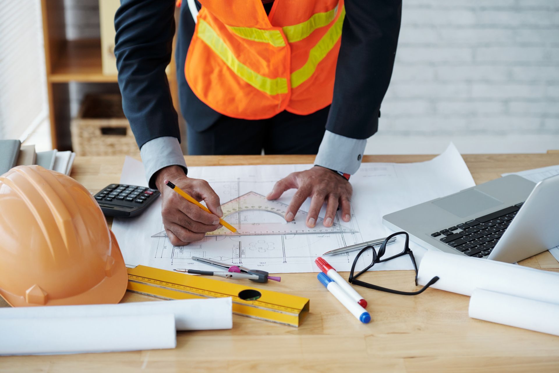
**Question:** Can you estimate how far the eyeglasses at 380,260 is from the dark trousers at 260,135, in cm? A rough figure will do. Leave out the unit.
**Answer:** 58

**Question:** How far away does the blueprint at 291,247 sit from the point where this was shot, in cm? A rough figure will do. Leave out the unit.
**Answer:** 114

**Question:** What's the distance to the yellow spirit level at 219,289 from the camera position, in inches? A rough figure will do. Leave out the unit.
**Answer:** 40

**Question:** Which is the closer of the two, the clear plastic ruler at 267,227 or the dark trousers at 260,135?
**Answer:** clear plastic ruler

